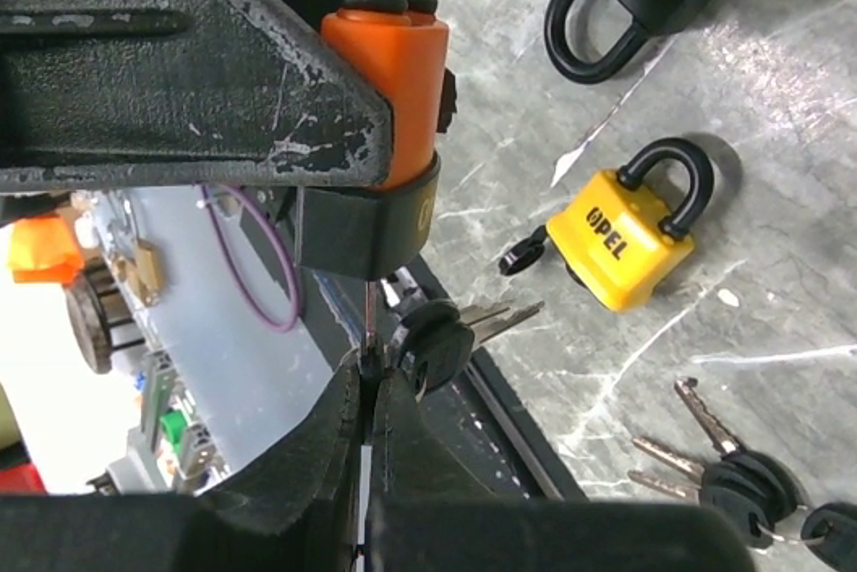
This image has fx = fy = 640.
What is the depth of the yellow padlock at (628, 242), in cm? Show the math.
Real size ≈ 4.5 cm
Edge pixels: (584, 190), (661, 280)
Size in the image = sqrt((661 - 584)^2 + (280 - 190)^2) = 118 px
Depth = focal length * real size / size in the image = 640 * 4.5 / 118 = 24.4 cm
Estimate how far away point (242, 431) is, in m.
0.72
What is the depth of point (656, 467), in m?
0.29
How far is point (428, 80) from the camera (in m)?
0.10
